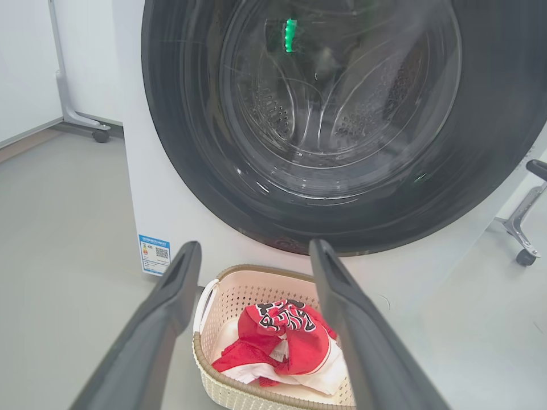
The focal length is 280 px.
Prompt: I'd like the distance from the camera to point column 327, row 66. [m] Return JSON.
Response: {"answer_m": 0.375}

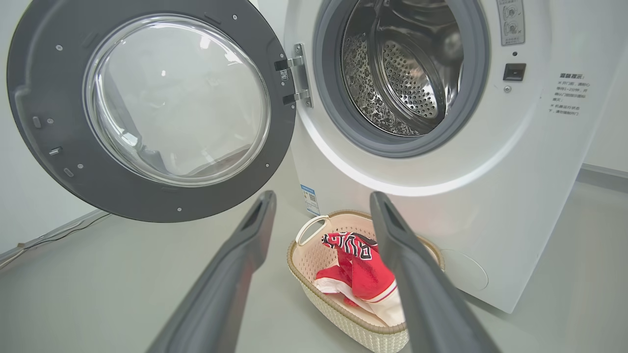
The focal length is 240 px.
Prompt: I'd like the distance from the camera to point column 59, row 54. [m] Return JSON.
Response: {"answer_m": 0.293}

